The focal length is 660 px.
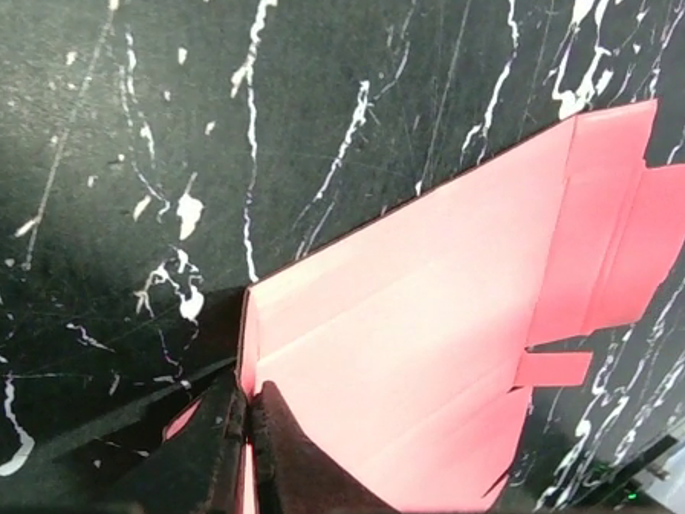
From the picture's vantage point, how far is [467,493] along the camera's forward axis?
0.325m

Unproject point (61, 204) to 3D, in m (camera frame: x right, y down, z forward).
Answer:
(-0.048, -0.009, 0.108)

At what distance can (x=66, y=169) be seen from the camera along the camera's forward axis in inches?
4.16

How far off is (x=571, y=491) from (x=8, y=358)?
44.7cm

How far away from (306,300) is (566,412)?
25.4 cm

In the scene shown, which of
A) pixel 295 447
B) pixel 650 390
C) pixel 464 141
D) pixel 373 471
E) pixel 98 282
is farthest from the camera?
pixel 650 390

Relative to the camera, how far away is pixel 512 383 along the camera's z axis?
29.0 cm

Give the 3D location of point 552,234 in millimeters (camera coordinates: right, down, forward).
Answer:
(72, -7, 242)

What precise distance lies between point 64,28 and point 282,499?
0.074m

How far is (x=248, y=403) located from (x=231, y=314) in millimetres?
33

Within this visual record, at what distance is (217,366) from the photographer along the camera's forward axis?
0.155 metres

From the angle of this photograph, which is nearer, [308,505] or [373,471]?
[308,505]

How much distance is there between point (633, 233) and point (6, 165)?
0.721 ft

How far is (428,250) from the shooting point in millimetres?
191

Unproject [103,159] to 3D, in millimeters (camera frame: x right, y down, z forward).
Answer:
(-41, -17, 110)

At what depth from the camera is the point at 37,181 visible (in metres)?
0.103

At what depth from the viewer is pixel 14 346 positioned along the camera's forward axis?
0.373 feet

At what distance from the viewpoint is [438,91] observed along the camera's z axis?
0.163m

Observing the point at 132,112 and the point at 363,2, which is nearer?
the point at 132,112

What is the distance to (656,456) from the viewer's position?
591mm

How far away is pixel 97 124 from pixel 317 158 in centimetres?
5.2

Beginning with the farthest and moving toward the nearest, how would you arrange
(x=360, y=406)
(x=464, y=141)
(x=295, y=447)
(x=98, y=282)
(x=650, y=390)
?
(x=650, y=390) > (x=360, y=406) > (x=464, y=141) > (x=98, y=282) > (x=295, y=447)

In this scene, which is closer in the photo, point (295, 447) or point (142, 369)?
point (295, 447)
